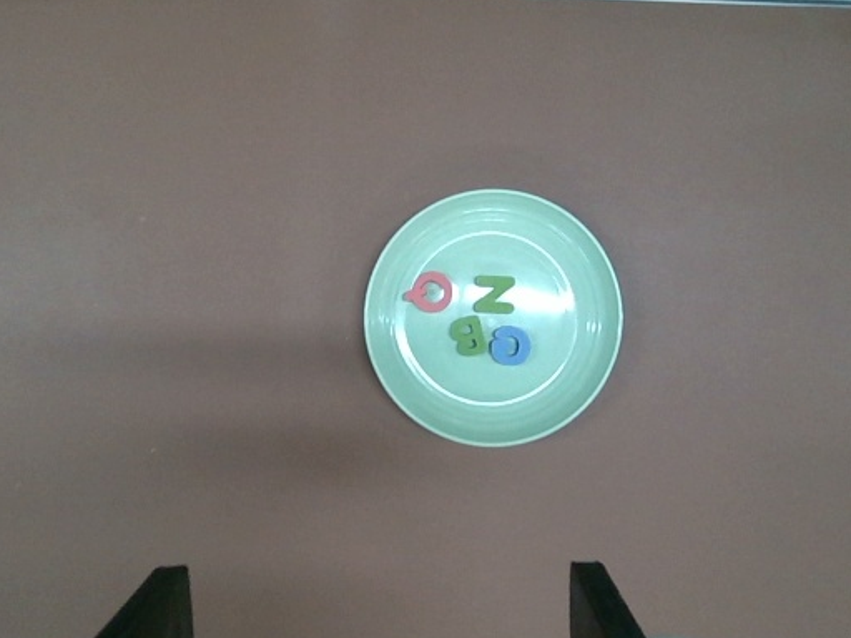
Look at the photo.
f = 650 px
Operator: How far must the end effector travel sideways and vertically to aim directly at the green plate near <559, 296>, in centimetres? A rough figure will do. Spell it out.
Robot: Twelve centimetres right, five centimetres up
Operator: Compute the distance along the gripper's forward axis from the finger tips to the green plate near <559, 296>. Report lengths in centimetres. A rough figure will do. Spell it out.
Robot: Thirty-five centimetres
